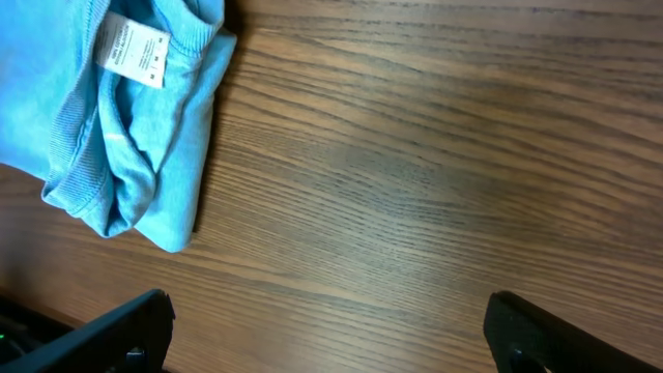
(1) Locate the white neck label and estimate the distance from the camera (mm). Answer in JSON.
Solution: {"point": [136, 50], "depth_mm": 164}
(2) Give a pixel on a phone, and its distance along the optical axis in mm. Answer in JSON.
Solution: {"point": null, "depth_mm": null}
